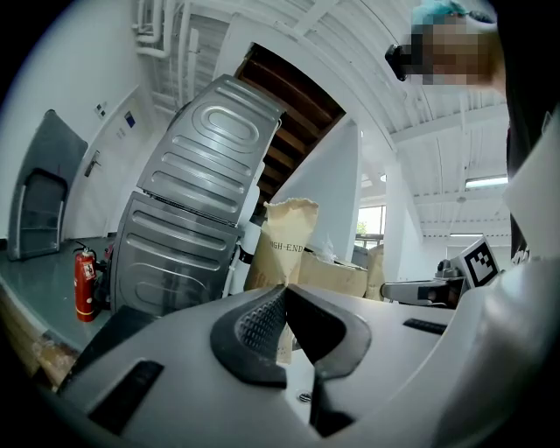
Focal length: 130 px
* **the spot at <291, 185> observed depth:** 204.6 cm.
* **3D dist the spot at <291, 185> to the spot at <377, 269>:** 196.6 cm.
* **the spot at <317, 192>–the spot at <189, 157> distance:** 129.0 cm.
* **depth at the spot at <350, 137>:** 126.6 cm.
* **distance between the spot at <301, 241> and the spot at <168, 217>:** 56.5 cm.
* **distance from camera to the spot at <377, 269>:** 19.4 cm.
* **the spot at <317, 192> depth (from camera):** 147.1 cm.
